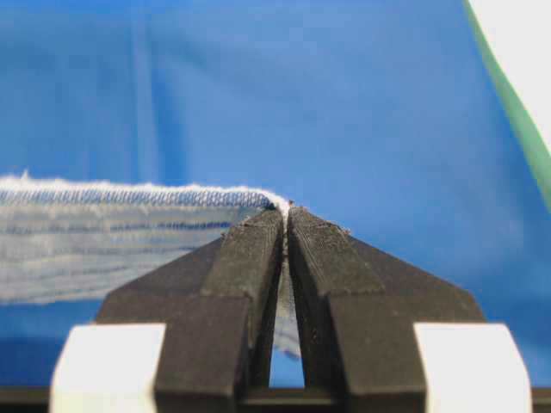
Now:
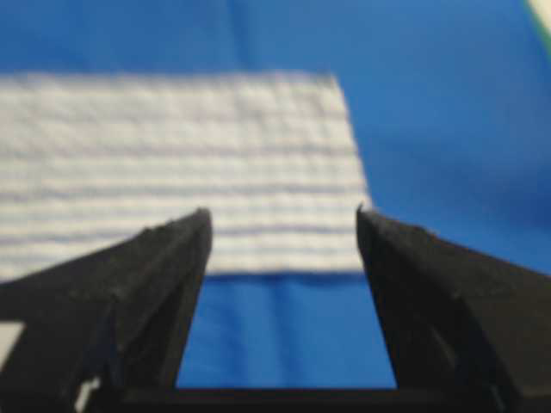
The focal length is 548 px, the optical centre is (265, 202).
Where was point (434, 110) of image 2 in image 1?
[386, 202]
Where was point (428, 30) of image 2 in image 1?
[378, 102]
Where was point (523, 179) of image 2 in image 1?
[486, 277]
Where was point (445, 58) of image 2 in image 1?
[398, 134]
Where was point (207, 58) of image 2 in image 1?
[129, 161]
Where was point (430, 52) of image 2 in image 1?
[380, 129]
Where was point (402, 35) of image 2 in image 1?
[349, 111]
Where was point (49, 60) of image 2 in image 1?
out of view
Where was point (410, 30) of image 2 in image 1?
[358, 104]
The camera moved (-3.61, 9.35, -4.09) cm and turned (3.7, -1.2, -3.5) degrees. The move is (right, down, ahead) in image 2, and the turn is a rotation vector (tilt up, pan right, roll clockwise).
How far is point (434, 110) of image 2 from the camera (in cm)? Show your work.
Match in image 1: (386, 202)
Lens distortion: small
With the camera's turn undone = (386, 202) rotated by (-3.7, 1.2, 3.5) degrees = (397, 245)
Disparity in y = 245 − 110 = 135 px
Pixels from centre = 245 − 202 = 43 px
Depth = (focal length × move down − pixels from centre × move ahead) ÷ disparity = (548 × 9.35 − 43 × (-4.09)) ÷ 135 = (5123.8 − (-175.87)) ÷ 135 = 5299.67 ÷ 135 = 39.3 cm
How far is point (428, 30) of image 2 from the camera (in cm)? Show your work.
Match in image 1: (378, 102)
Lens distortion: small
With the camera's turn undone = (378, 102) rotated by (-3.7, 1.2, 3.5) degrees = (394, 145)
Disparity in y = 145 − 30 = 115 px
Pixels from centre = 145 − 202 = -57 px
Depth = (focal length × move down − pixels from centre × move ahead) ÷ disparity = (548 × 9.35 − (-57) × (-4.09)) ÷ 115 = (5123.8 − 233.13) ÷ 115 = 4890.67 ÷ 115 = 42.5 cm
